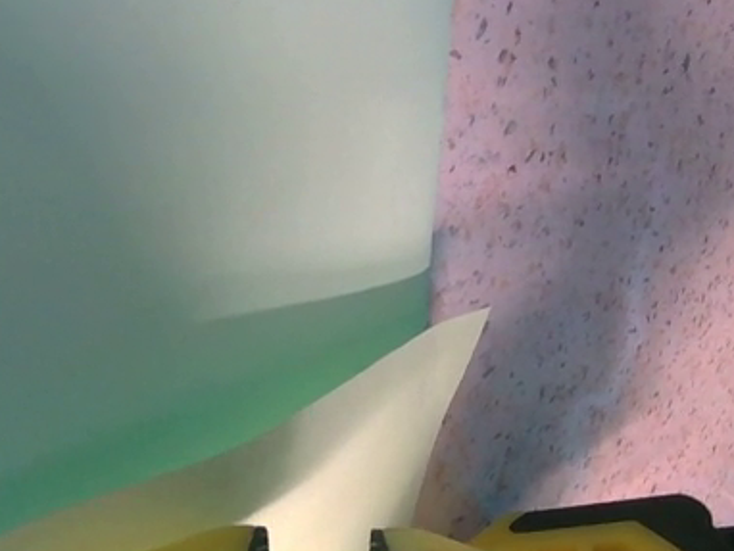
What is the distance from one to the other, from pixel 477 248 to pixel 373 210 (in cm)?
3.1

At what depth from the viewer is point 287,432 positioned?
0.118 metres

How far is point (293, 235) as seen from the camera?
0.351 ft

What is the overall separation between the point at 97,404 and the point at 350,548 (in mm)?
66

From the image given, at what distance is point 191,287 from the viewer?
9.7 cm

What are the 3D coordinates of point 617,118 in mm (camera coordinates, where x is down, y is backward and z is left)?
(-34, -164, -53)

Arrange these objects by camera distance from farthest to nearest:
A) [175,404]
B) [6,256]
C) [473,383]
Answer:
1. [473,383]
2. [175,404]
3. [6,256]

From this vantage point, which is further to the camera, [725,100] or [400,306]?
[725,100]

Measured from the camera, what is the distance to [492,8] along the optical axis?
12.4cm

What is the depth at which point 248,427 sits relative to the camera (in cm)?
11.1

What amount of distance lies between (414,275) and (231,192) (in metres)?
0.043

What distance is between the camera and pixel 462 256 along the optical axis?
0.138m

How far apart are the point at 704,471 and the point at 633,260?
143 millimetres

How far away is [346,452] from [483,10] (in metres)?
0.077

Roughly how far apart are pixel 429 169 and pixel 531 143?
1.14 inches

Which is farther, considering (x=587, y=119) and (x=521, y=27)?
(x=587, y=119)

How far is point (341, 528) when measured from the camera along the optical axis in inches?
5.31

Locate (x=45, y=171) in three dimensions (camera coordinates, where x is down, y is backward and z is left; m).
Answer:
(-0.011, -0.079, 0.035)

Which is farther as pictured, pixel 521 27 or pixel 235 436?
pixel 521 27

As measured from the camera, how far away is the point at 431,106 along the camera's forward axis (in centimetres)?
12.1

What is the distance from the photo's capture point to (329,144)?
0.107m

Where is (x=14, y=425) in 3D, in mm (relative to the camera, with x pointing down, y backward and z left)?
(18, -84, 41)

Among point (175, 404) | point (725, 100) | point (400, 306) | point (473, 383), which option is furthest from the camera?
point (725, 100)
